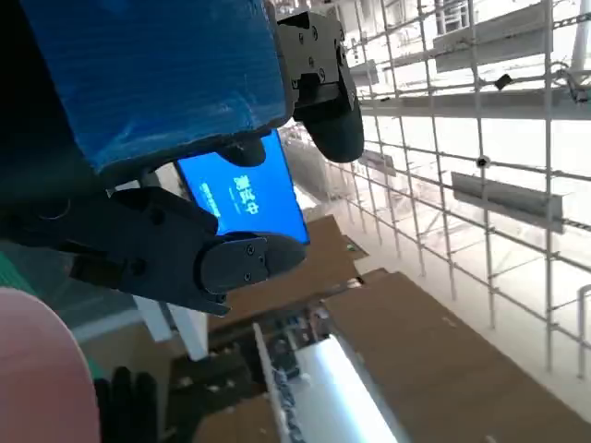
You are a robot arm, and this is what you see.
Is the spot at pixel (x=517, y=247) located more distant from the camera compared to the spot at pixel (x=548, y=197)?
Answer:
yes
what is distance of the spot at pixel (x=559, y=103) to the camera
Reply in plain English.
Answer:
2.22 m.
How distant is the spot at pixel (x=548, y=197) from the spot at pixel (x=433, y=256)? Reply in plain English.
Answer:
I get 1.63 m.
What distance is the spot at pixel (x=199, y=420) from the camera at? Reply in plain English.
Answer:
Estimated at 2.67 m.
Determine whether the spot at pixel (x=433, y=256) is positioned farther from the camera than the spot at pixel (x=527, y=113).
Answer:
yes
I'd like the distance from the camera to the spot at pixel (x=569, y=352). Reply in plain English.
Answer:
Estimated at 2.58 m.
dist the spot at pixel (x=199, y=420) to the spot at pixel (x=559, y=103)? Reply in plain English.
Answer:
~3.24 m
